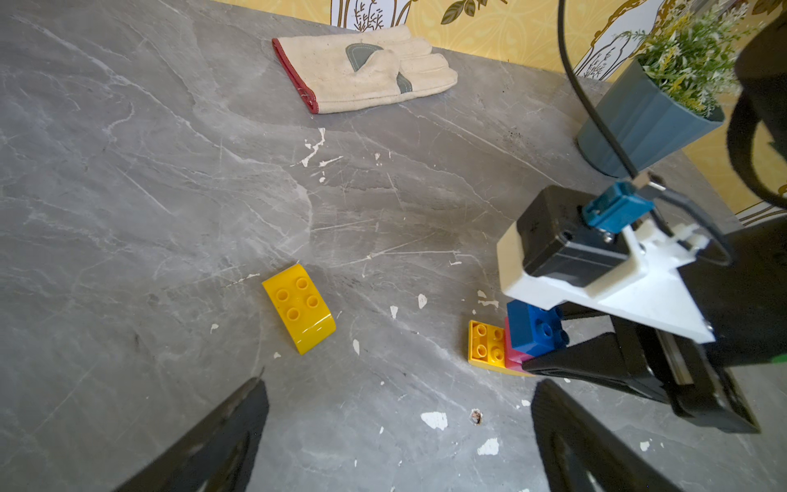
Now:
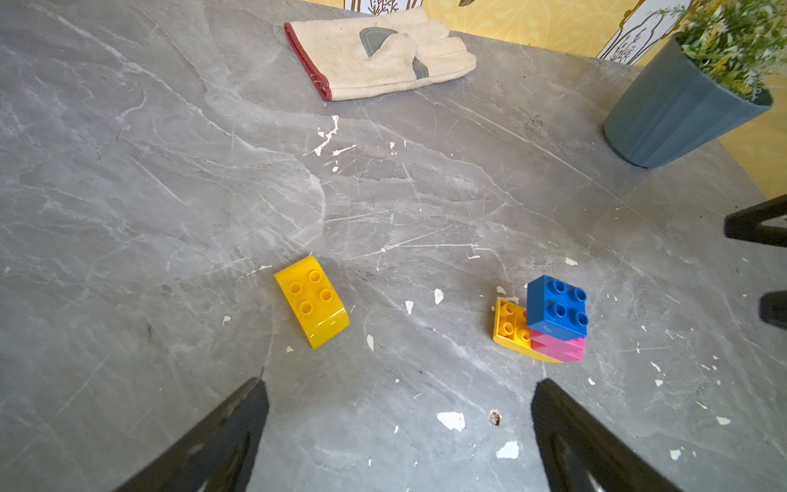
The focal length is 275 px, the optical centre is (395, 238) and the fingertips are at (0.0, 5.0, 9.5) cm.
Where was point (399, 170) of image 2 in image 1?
[384, 180]
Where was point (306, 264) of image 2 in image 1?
[293, 271]
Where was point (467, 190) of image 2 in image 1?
[450, 199]
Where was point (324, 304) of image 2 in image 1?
[310, 310]
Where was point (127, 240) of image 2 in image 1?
[113, 251]
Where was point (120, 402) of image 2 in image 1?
[106, 412]
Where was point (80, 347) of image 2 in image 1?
[65, 358]
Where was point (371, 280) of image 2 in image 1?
[357, 286]
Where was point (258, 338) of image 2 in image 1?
[246, 345]
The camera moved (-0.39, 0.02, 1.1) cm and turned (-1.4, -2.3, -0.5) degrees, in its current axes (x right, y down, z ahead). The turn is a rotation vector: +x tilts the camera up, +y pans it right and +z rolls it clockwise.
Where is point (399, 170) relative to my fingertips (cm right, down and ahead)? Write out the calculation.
Match in image 1: (384, 180)
Lens distortion: small
Corrected for the turn = (384, 180) rotated by (1.4, 2.3, 0.5) degrees = (396, 173)
Disparity in x = 396 − 399 = -3 px, too small to triangulate
Depth by eye ≈ 30.4 cm
Right of the camera ≈ 0.5 cm
Down from the camera ≈ -7.0 cm
From the fingertips = (right, down, depth) − fingertips = (0.5, -7.0, 30.4) − (0.0, 5.0, 9.5) = (0.5, -12.0, 20.9) cm
Is that point where the fingertips would close? no
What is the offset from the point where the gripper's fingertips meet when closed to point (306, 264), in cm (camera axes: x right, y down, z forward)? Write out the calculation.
Match in image 1: (293, 271)
Lens distortion: small
Corrected for the turn = (293, 271) rotated by (1.4, 2.3, 0.5) degrees = (305, 263)
Disparity in x = 305 − 306 = -1 px, too small to triangulate
Depth by eye ≈ 21.5 cm
Right of the camera = (x − centre x) × depth / focal length = (306 − 395) × 21.5 / 275 = -7.0 cm
Down from the camera = (y − centre y) × depth / focal length = (264 − 238) × 21.5 / 275 = 2.0 cm
From the fingertips = (right, down, depth) − fingertips = (-7.0, 2.0, 21.5) − (0.0, 5.0, 9.5) = (-7.0, -3.0, 12.0) cm
Is that point where the fingertips would close? no
